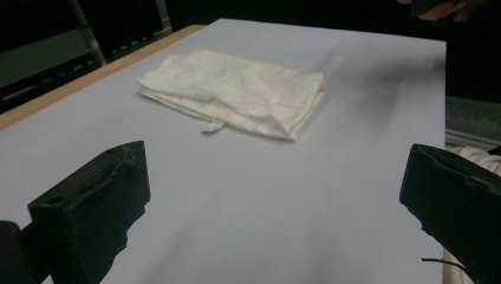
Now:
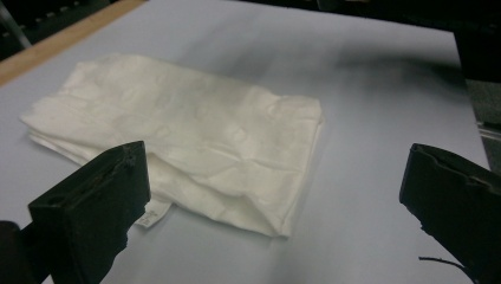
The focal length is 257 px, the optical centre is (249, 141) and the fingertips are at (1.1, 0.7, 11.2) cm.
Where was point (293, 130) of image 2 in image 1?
[303, 87]
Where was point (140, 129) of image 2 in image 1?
[206, 87]
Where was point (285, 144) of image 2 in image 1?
[297, 95]
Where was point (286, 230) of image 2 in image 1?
[293, 135]
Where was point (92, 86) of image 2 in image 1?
[177, 67]
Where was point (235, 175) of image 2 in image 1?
[264, 110]
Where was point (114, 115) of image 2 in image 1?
[190, 81]
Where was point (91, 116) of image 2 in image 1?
[176, 81]
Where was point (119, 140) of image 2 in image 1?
[195, 92]
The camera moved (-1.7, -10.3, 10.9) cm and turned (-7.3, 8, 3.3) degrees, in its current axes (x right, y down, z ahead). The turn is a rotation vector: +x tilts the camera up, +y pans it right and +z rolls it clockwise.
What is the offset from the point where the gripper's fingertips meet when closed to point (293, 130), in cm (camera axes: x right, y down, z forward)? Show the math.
Match in image 1: (303, 87)
Lens distortion: small
Corrected for the turn = (303, 87) rotated by (7.3, -8, -3.3) degrees = (263, 51)
Shift in y = 51 - 130 = -79 px
Pixels from centre = 51 - 141 = -90 px
Depth = (focal length * move down - pixels from centre * move ahead) / shift = (257 * (-10.3) - (-90) * 10.9) / (-79) = (-2647.1 - (-981)) / (-79) = -1666.1 / (-79) = 21.1 cm
Right of the camera = (x - centre x) * depth / focal length = (293 - 249) * 21.1 / 257 = 3.6 cm
Down from the camera = (y - centre y) * depth / focal length = (130 - 141) * 21.1 / 257 = -0.9 cm
From the fingertips = (right, down, depth) - fingertips = (3.6, -0.9, 21.1) - (1.1, 0.7, 11.2) = (2.5, -1.6, 9.9) cm
Is that point where the fingertips would close? no
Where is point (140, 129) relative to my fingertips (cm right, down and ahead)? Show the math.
Match in image 1: (206, 87)
Lens distortion: small
Corrected for the turn = (206, 87) rotated by (7.3, -8, -3.3) degrees = (161, 53)
Shift in y = 53 - 129 = -76 px
Pixels from centre = 53 - 141 = -88 px
Depth = (focal length * move down - pixels from centre * move ahead) / shift = (257 * (-10.3) - (-88) * 10.9) / (-76) = (-2647.1 - (-959.2)) / (-76) = -1687.9 / (-76) = 22.2 cm
Right of the camera = (x - centre x) * depth / focal length = (140 - 249) * 22.2 / 257 = -9.4 cm
Down from the camera = (y - centre y) * depth / focal length = (129 - 141) * 22.2 / 257 = -1.0 cm
From the fingertips = (right, down, depth) - fingertips = (-9.4, -1.0, 22.2) - (1.1, 0.7, 11.2) = (-10.5, -1.7, 11.0) cm
Is that point where the fingertips would close? no
